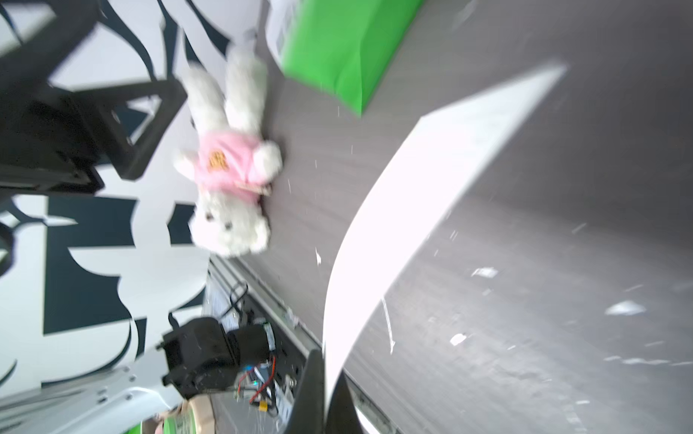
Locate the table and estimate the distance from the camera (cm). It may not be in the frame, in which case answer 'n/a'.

(568, 303), 17.8cm

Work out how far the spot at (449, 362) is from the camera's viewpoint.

approximately 22.8cm

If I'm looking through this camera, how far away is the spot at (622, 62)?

approximately 16.7cm

